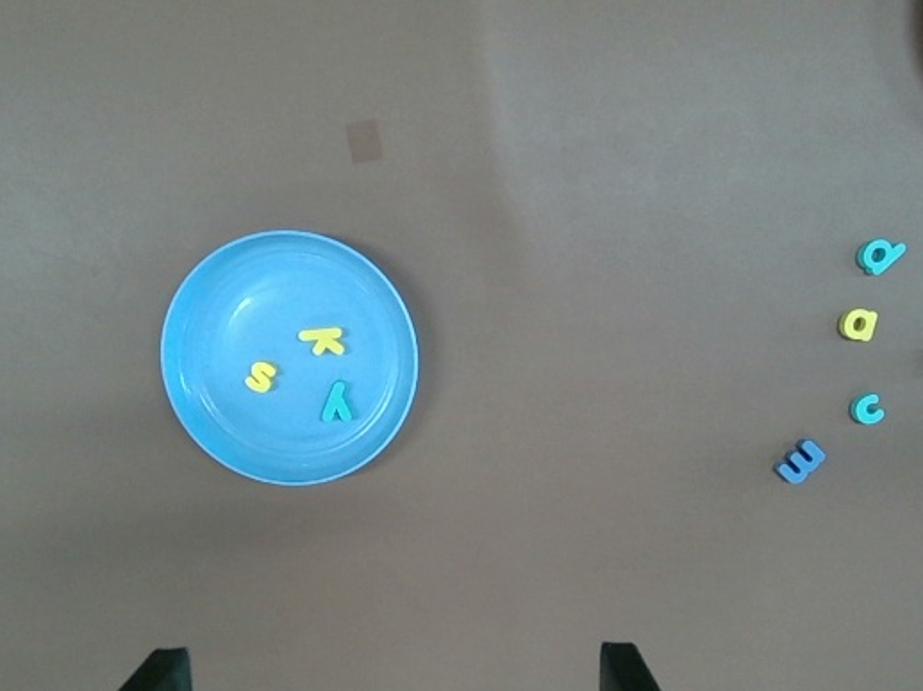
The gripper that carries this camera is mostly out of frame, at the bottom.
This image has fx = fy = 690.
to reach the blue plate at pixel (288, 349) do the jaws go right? No
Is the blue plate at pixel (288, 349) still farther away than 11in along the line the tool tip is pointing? Yes
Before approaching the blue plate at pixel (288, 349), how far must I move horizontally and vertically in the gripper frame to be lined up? Left 4.5in / up 2.6in
